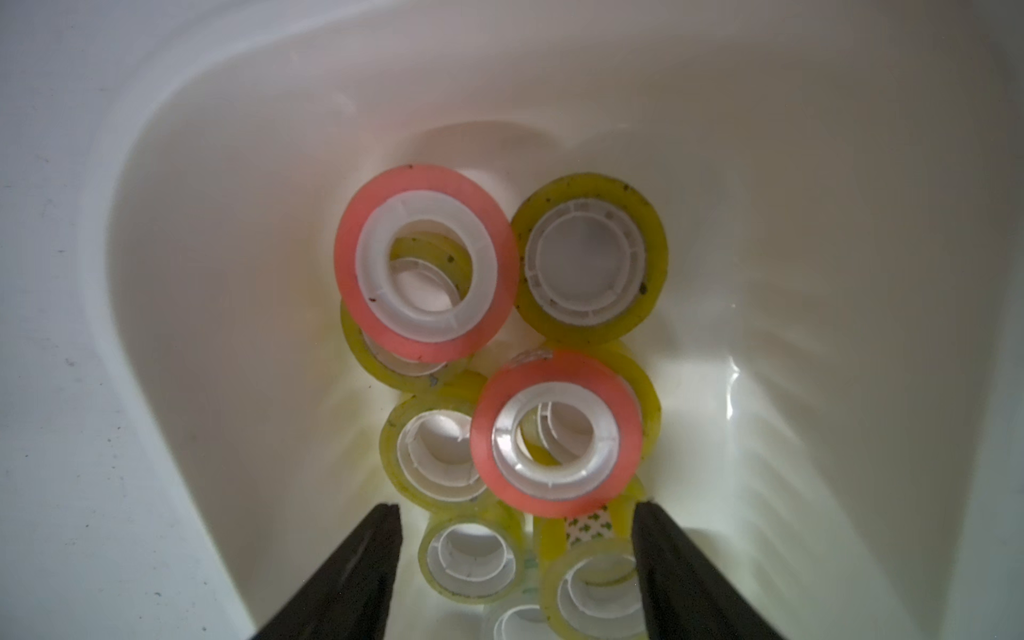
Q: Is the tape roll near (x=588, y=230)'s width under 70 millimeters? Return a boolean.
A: true
